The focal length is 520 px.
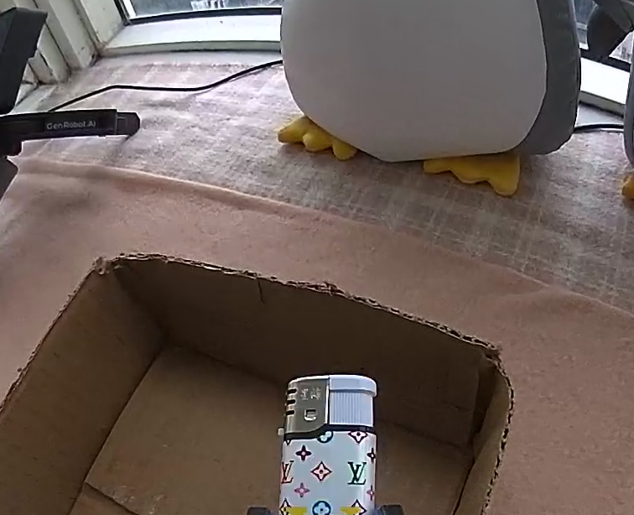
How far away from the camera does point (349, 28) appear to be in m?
0.257

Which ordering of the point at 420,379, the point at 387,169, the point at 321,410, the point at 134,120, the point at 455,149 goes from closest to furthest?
the point at 321,410 → the point at 420,379 → the point at 455,149 → the point at 387,169 → the point at 134,120

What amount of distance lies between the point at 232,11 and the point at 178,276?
363mm

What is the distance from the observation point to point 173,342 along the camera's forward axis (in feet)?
0.786

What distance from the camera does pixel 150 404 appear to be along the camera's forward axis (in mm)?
220

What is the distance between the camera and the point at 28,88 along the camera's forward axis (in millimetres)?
518

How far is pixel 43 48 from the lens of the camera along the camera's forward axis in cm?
49.0

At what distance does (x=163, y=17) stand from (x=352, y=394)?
0.510 meters

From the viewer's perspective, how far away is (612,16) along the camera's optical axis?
0.209 m

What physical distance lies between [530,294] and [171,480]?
183mm

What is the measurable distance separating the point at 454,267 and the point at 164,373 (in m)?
0.148

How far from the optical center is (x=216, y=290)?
0.193m

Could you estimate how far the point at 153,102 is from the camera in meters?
0.425

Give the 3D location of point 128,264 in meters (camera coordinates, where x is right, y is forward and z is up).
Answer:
(-0.077, 0.205, 0.000)

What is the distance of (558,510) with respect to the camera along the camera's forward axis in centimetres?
16.5

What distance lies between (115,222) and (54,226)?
57 mm

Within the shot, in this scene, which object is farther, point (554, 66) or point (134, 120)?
point (134, 120)

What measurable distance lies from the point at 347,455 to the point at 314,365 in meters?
0.086

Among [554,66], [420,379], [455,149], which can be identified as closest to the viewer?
[420,379]

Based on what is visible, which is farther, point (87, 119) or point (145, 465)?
point (87, 119)

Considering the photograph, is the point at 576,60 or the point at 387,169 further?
the point at 387,169

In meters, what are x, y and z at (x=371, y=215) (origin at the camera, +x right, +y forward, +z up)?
(0.029, 0.284, 0.023)

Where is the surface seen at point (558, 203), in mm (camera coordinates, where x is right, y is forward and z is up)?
(135, 272, 37)
